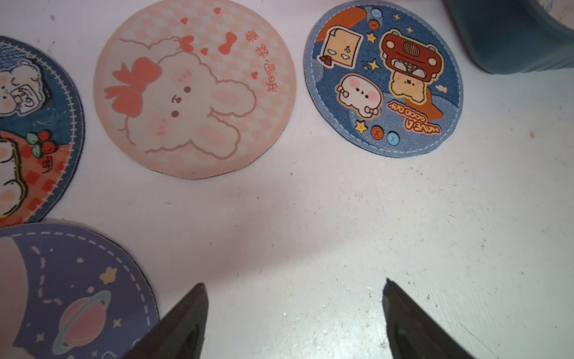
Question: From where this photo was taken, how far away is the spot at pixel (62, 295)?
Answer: 158 millimeters

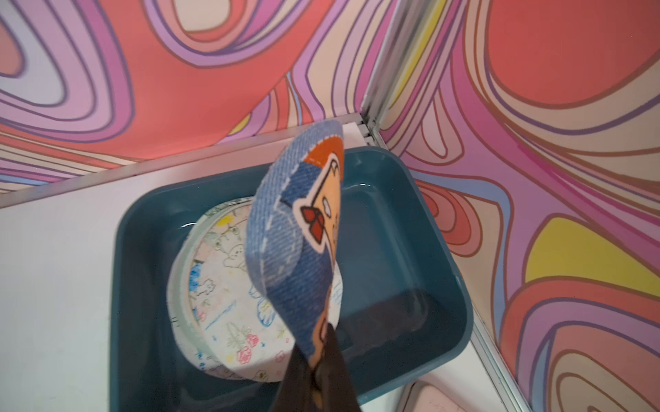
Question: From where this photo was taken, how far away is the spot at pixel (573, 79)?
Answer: 194 millimeters

